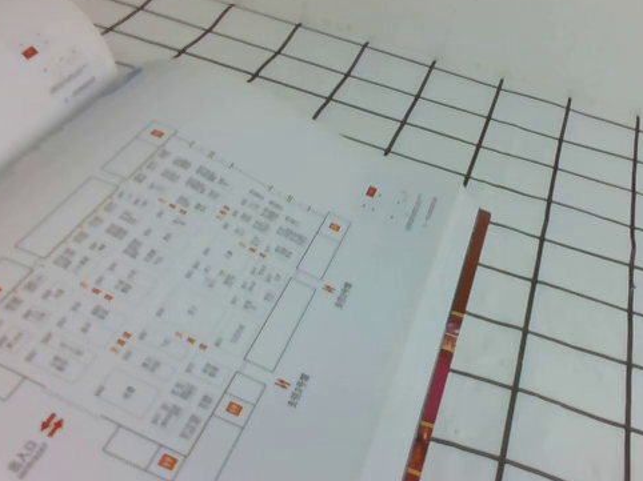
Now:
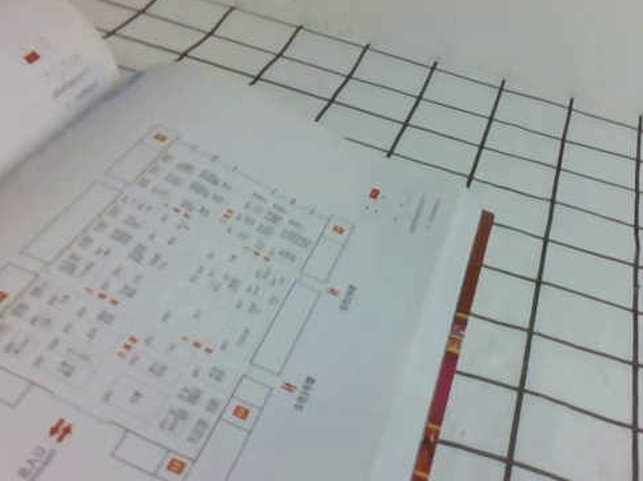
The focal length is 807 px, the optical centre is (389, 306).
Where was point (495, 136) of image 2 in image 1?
[493, 135]
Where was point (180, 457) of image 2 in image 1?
[172, 453]
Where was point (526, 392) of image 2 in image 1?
[520, 391]
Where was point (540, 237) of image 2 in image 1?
[537, 237]
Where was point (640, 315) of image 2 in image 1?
[635, 315]
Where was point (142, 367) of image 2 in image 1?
[135, 362]
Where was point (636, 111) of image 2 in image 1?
[634, 111]
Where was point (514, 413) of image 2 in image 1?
[507, 412]
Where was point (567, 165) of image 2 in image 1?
[564, 165]
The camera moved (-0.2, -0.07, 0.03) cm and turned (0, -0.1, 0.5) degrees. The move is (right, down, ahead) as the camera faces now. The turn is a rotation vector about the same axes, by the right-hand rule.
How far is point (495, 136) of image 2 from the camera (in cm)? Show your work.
Match in image 1: (493, 135)
Lens distortion: small
Without the rotation = (493, 135) rotated by (0, 0.1, -0.5) degrees = (493, 134)
Shift in x = 493 - 495 = -2 px, too small to triangulate
Estimated depth ≈ 50.8 cm
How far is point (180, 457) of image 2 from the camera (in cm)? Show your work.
Match in image 1: (172, 453)
Lens distortion: small
Without the rotation = (172, 453) rotated by (0, 0.1, -0.5) degrees = (175, 455)
Shift in x = 175 - 180 = -5 px, too small to triangulate
Estimated depth ≈ 27.1 cm
